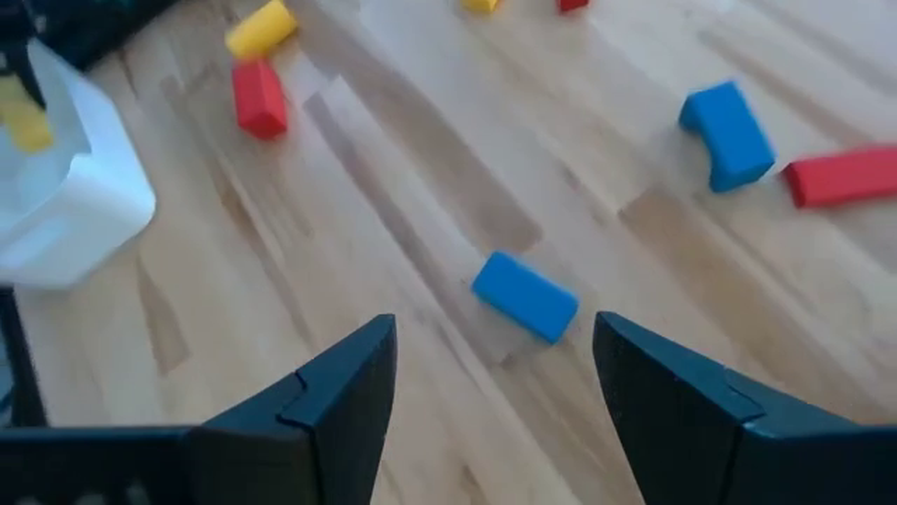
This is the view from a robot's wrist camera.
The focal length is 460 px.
The blue block is approximately 0.032 m in width.
A ruler laid along the blue block would read about 0.063 m.
The picture puts the blue block at a depth of 0.276 m.
